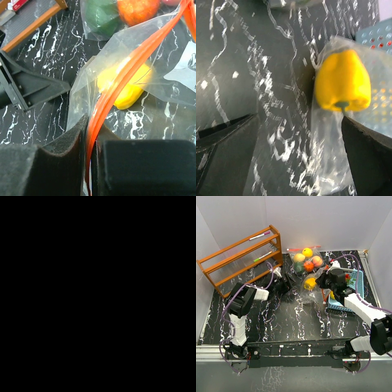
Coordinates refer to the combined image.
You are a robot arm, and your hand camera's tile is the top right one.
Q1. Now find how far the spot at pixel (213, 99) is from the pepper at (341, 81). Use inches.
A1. 5.5 in

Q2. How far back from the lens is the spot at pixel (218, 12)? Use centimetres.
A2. 13.1 cm

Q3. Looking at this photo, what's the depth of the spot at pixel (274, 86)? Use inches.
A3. 6.8 in

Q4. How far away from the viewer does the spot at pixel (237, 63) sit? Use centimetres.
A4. 14.1 cm

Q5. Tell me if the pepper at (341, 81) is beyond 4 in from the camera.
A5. yes

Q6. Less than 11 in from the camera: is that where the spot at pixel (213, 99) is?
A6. yes

